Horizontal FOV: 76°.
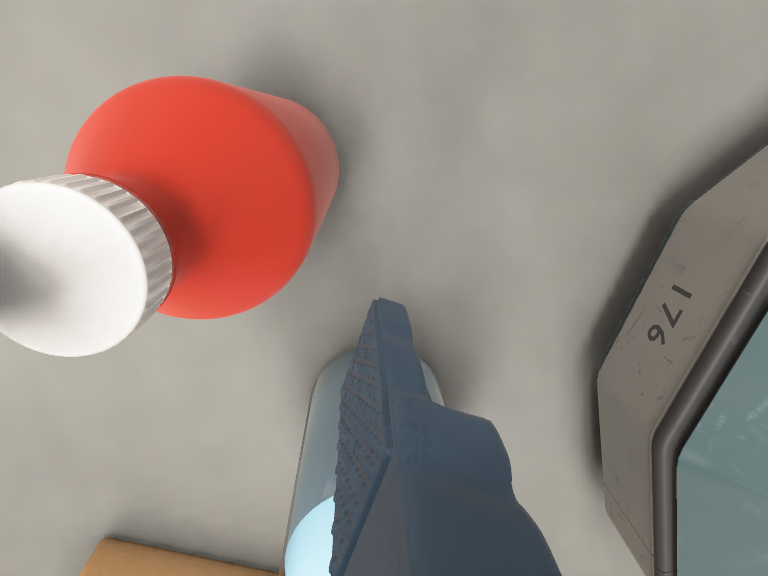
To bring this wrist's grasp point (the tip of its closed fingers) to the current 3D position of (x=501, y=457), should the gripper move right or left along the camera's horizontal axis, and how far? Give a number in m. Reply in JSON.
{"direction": "right", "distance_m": 0.028}

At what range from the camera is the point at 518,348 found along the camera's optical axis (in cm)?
43.8

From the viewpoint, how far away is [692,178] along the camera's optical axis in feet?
1.297

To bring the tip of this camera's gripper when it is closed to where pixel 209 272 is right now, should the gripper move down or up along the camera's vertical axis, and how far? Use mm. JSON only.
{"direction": "up", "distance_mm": 21}

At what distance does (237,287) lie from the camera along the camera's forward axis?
7.27 inches

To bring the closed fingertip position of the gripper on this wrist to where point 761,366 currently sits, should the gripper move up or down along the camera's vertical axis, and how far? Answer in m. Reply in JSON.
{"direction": "down", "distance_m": 0.027}

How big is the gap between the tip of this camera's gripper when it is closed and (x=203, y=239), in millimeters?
59

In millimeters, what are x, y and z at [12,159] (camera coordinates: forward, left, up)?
(367, 276, 96)

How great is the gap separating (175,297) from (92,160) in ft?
0.165

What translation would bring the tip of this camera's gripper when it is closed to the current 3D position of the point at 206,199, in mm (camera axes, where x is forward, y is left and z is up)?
(13, 48, 44)

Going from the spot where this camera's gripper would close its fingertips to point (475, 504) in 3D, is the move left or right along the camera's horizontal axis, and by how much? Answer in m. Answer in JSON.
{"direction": "right", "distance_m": 0.021}

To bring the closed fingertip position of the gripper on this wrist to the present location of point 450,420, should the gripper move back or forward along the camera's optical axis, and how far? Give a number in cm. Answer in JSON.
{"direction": "back", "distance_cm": 5.9}

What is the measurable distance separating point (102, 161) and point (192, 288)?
4.8 cm

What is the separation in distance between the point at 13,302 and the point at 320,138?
20.3 cm

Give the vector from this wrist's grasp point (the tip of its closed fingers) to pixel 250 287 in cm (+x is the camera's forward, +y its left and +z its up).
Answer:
(4.8, 4.3, 1.6)

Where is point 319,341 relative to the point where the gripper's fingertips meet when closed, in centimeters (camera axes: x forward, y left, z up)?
(28.3, 4.7, -3.0)

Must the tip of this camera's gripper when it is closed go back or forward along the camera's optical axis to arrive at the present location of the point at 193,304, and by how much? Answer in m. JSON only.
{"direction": "forward", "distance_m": 0.039}

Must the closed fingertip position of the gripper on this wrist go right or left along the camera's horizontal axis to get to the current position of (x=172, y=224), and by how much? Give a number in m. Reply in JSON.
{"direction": "left", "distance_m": 0.051}

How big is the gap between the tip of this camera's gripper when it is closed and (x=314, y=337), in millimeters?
288

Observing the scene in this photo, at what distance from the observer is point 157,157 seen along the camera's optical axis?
15.3 cm
